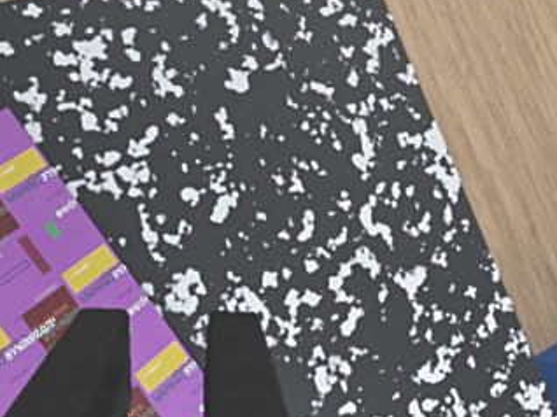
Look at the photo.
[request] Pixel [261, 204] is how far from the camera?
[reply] 0.31 m.
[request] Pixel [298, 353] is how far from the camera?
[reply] 0.31 m.
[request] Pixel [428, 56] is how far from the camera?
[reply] 1.38 m.
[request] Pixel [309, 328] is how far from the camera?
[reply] 0.31 m.
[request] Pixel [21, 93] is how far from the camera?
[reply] 0.27 m.
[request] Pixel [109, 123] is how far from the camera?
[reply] 0.28 m.
